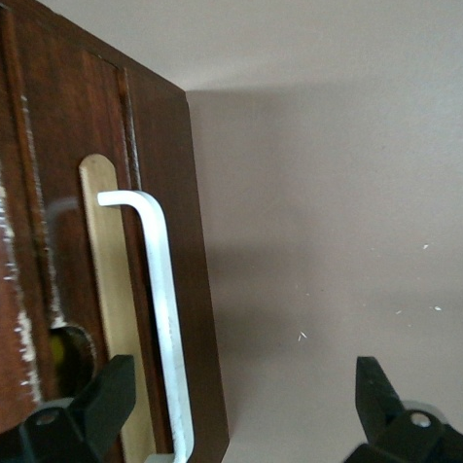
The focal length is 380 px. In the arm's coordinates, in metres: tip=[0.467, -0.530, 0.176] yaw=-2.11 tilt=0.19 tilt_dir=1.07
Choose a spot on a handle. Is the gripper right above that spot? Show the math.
Handle: at (164, 308)
Spot straight below the gripper: (296, 282)
Offset right in the picture ≈ -0.050 m
Offset up in the picture ≈ 0.020 m (measured parallel to the ground, though from here the point appears below the landing spot)
Picture right, in the arm's axes = (cos(yaw), sin(yaw)) = (cos(-2.11), sin(-2.11)) = (-0.513, -0.858)
Picture up, in the arm's axes = (-sin(yaw), cos(yaw)) = (0.858, -0.513)
Move = offset right * picture right + offset up * picture up = -0.050 * (-0.513, -0.858) + 0.020 * (0.858, -0.513) = (0.043, 0.033) m
New position = tip + move = (0.467, -0.530) + (0.043, 0.033) = (0.510, -0.497) m
Distance to move = sqrt(0.043^2 + 0.033^2) = 0.054 m
Lined up (within 0.02 m)? 0.054 >= 0.02, so no
